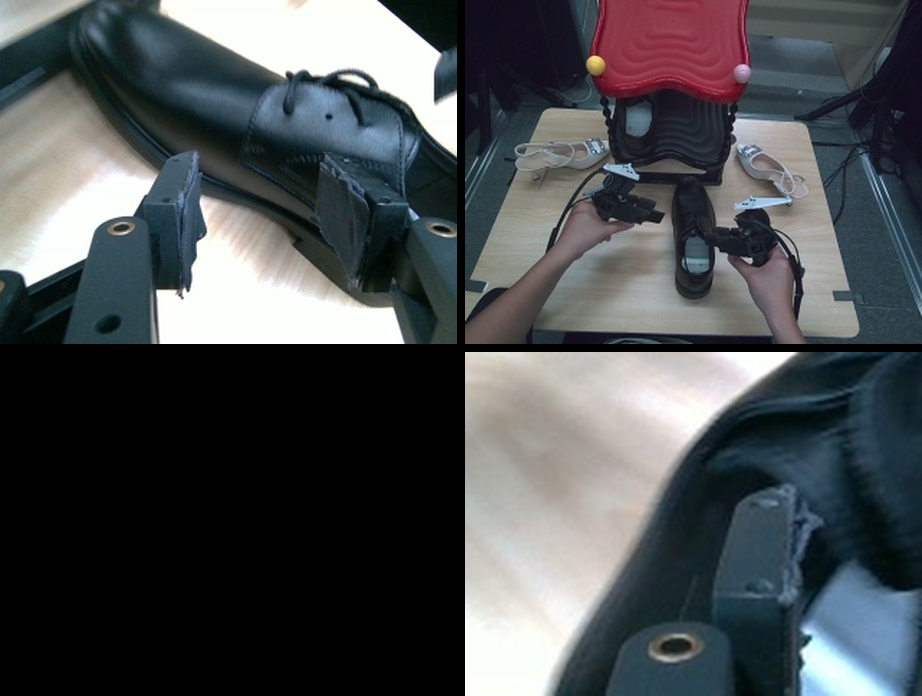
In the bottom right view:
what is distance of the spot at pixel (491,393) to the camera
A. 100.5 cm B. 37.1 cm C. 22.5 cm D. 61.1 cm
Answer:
B. 37.1 cm
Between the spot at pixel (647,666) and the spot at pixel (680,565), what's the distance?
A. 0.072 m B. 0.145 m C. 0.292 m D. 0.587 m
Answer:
A. 0.072 m
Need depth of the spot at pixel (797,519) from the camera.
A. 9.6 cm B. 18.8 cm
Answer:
A. 9.6 cm
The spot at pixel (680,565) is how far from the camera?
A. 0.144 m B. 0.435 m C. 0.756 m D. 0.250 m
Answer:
A. 0.144 m
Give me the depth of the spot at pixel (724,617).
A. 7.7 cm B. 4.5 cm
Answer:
A. 7.7 cm
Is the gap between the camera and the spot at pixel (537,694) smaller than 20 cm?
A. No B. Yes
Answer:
A. No
